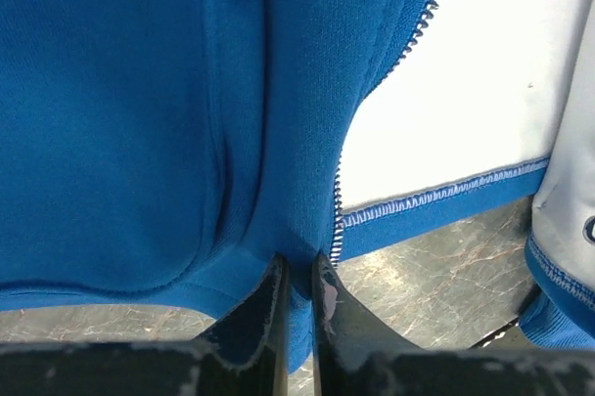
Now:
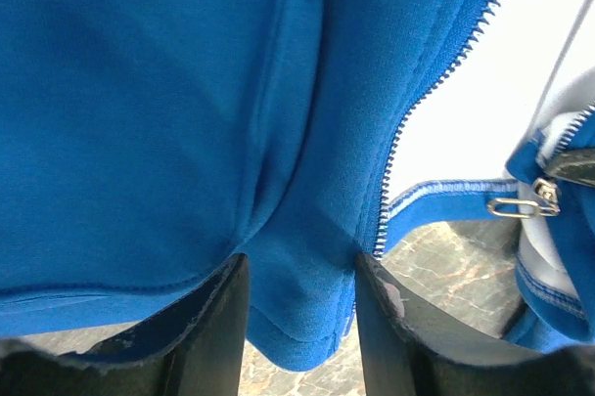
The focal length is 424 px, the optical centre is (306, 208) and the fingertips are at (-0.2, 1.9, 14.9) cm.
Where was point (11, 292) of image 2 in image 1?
[5, 287]
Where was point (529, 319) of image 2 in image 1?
[543, 299]
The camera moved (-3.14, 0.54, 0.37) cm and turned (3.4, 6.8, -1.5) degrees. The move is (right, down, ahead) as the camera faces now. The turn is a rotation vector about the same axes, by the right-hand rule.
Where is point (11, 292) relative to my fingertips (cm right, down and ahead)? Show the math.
Match in image 1: (5, 287)
Lens distortion: small
With the camera's turn undone = (5, 287) rotated by (-3.4, -6.8, 1.5) degrees = (-86, 313)
Shift in x = -86 − 11 = -97 px
Pixels from centre = -86 − 306 = -392 px
Depth = (focal length × move right − pixels from centre × move ahead) / shift = (424 × (-3.14) − (-392) × 0.37) / (-97) = (-1331.36 − (-145.04)) / (-97) = -1186.32 / (-97) = 12.2 cm
Right of the camera = (x − centre x) × depth / focal length = (11 − 306) × 12.2 / 424 = -8.5 cm
Down from the camera = (y − centre y) × depth / focal length = (292 − 208) × 12.2 / 424 = 2.4 cm
From the fingertips = (right, down, depth) − fingertips = (-8.5, 2.4, 12.2) − (-0.2, 1.9, 14.9) = (-8.3, 0.5, -2.7) cm
If I closed now, would that point be between the fingertips? no
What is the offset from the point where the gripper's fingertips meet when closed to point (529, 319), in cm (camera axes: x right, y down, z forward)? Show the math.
Match in image 1: (543, 299)
Lens distortion: small
With the camera's turn undone = (543, 299) rotated by (-3.4, -6.8, 1.5) degrees = (481, 325)
Shift in x = 481 − 529 = -48 px
Pixels from centre = 481 − 306 = 175 px
Depth = (focal length × move right − pixels from centre × move ahead) / shift = (424 × (-3.14) − 175 × 0.37) / (-48) = (-1331.36 − 64.75) / (-48) = -1396.11 / (-48) = 29.1 cm
Right of the camera = (x − centre x) × depth / focal length = (529 − 306) × 29.1 / 424 = 15.3 cm
Down from the camera = (y − centre y) × depth / focal length = (319 − 208) × 29.1 / 424 = 7.6 cm
From the fingertips = (right, down, depth) − fingertips = (15.3, 7.6, 29.1) − (-0.2, 1.9, 14.9) = (15.5, 5.7, 14.2) cm
If I closed now, would that point be between the fingertips? no
